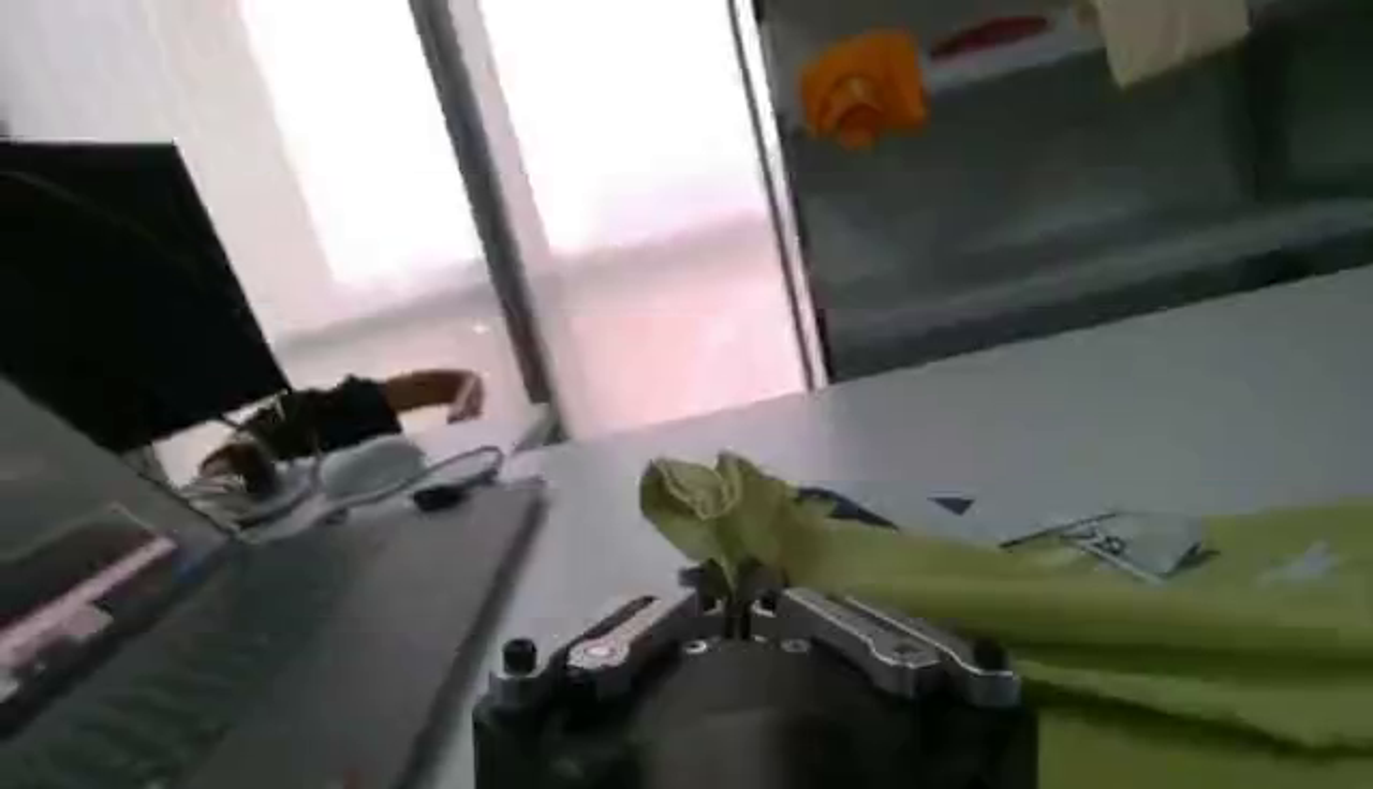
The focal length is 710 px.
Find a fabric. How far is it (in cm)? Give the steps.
Pixel: (1161, 50)
Edge pixels: (1105, 42), (1234, 42)
Size in pixels = 1234 - 1105 = 129 px
Real size ≈ 18.2 cm
Distance from the camera = focal length * real size / size in pixels = 710 * 18.2 / 129 = 100.2 cm
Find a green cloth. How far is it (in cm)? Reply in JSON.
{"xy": [1198, 678], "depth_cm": 22.4}
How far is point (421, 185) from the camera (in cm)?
178.9
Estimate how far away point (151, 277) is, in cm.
79.4
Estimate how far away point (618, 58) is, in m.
1.635
